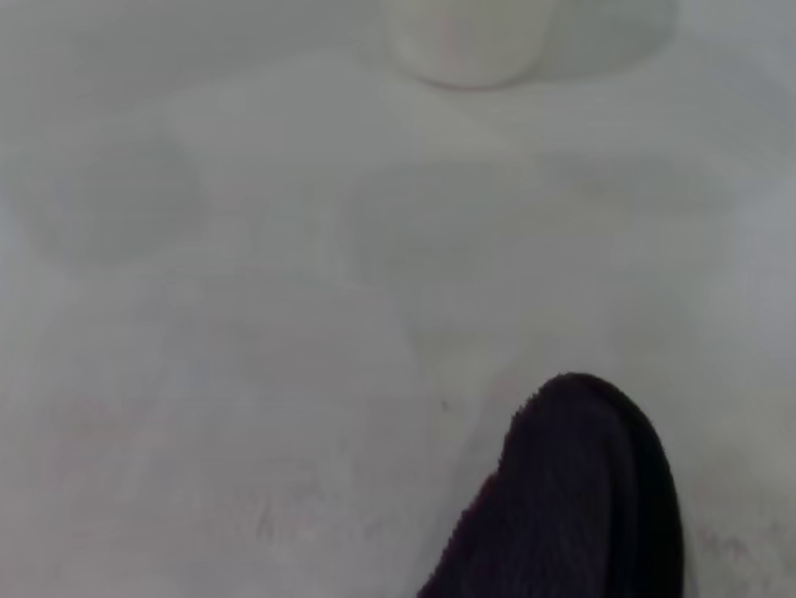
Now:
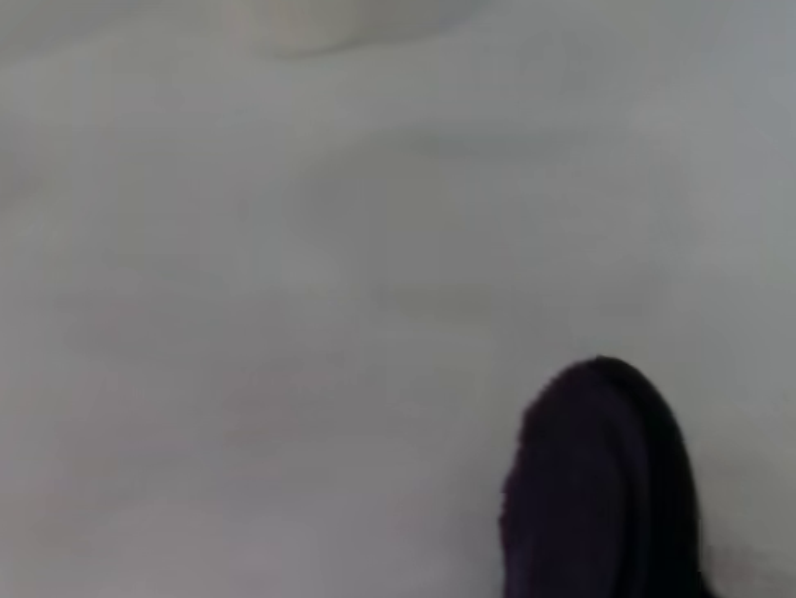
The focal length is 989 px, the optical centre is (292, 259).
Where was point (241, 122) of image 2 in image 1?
[364, 162]
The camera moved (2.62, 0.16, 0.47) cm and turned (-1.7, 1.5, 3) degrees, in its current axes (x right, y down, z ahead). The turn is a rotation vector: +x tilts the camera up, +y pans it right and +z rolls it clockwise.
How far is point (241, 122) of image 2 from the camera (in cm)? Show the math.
Same point in image 1: (364, 162)
Lens distortion: small
Without the rotation = (364, 162) rotated by (1.7, -1.5, -3) degrees = (332, 129)
Shift in x = 332 − 241 = 91 px
Pixels from centre = 332 − 292 = 40 px
Depth = (focal length × move right − pixels from centre × move ahead) / shift = (989 × 2.62 − 40 × 0.47) / 91 = (2591.18 − 18.8) / 91 = 2572.38 / 91 = 28.3 cm
